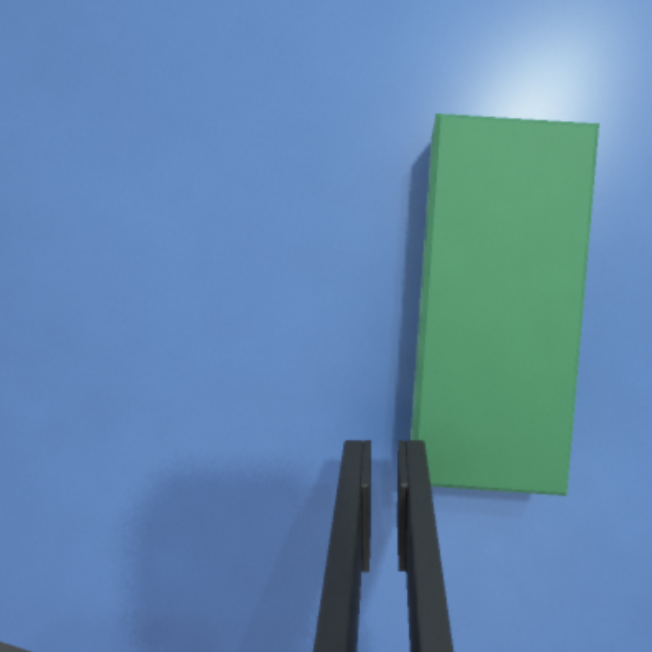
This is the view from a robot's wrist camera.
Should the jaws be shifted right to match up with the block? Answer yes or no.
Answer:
yes
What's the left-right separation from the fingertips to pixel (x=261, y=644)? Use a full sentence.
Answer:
The side offset from the fingertips to pixel (x=261, y=644) works out to 3.9 cm left.
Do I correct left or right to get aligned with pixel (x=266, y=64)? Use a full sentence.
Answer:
Relative to my fingers, pixel (x=266, y=64) is on my left.
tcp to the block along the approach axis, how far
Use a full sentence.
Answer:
Measured along the approach axis, the fingertips are short of the block by 1.8 cm.
